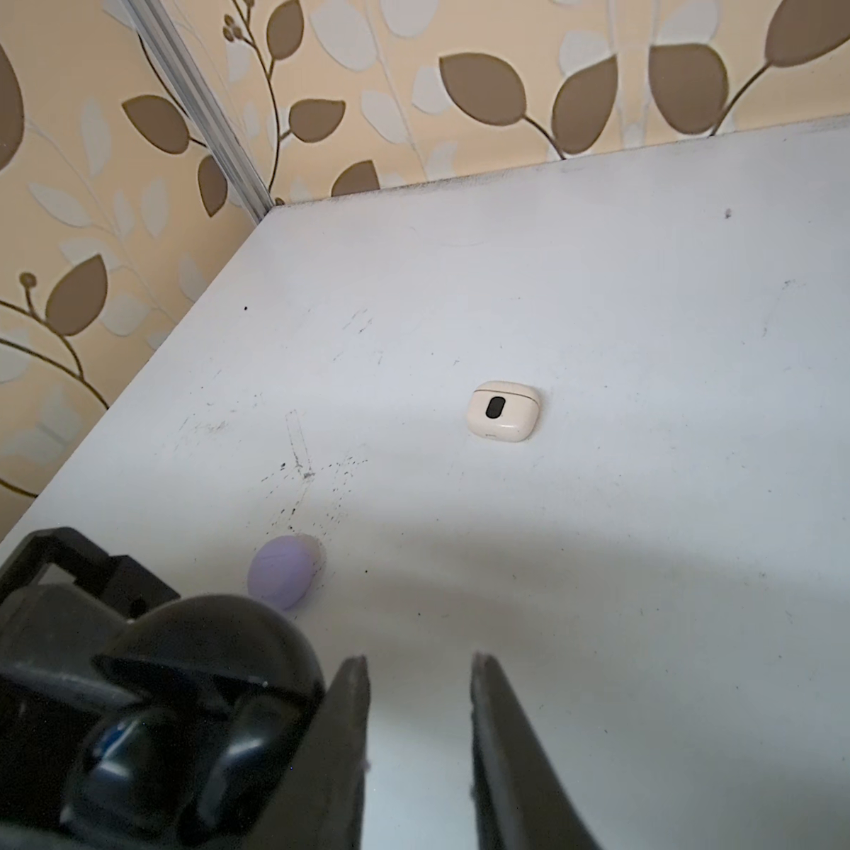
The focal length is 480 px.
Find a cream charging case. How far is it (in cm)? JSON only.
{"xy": [501, 414], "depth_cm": 34.9}
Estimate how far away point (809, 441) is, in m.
0.29
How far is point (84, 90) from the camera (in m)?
0.60
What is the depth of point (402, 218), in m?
0.63
